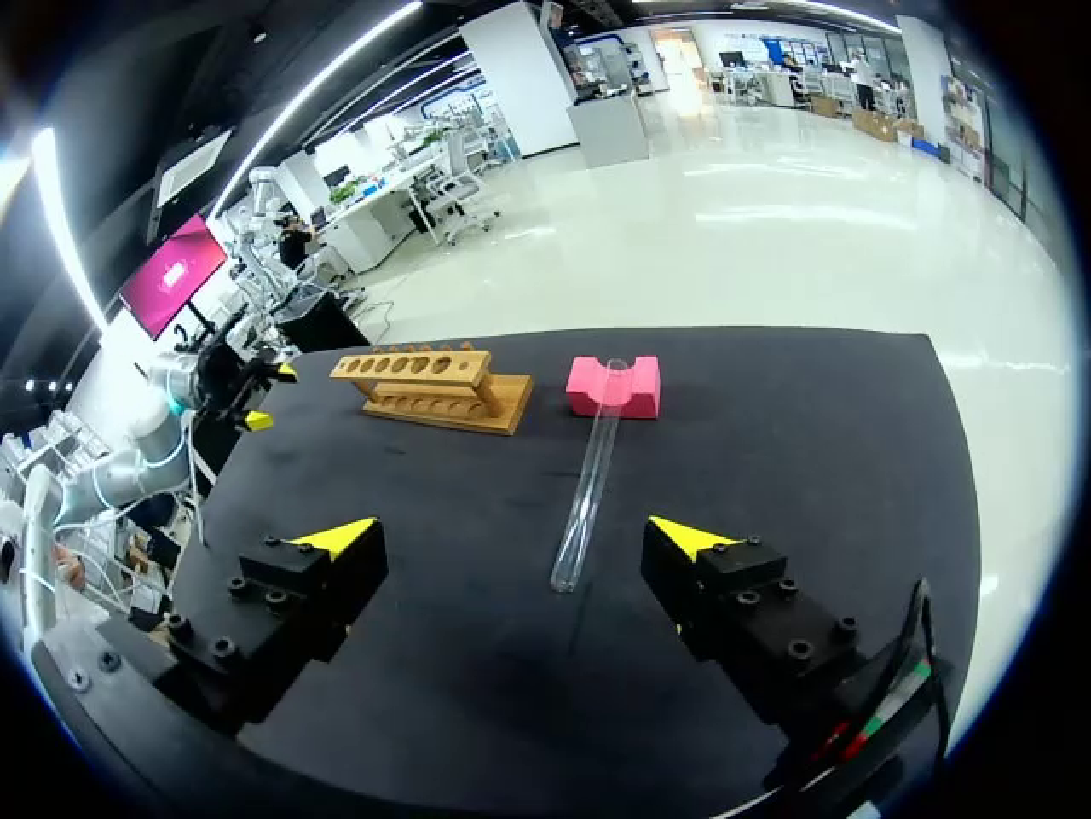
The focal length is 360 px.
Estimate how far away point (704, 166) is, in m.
2.48
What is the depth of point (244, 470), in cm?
53.2
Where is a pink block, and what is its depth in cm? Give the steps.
Location: (634, 393)
Opposite edges: (566, 388), (660, 388)
Size in the image = 660 - 566 = 94 px
Physical size ≈ 8.2 cm
Distance = focal length · physical size / size in the image = 360 · 8.2 / 94 = 31.4 cm
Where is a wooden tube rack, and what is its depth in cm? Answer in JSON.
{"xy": [411, 376], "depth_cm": 34.2}
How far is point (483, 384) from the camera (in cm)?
33.2
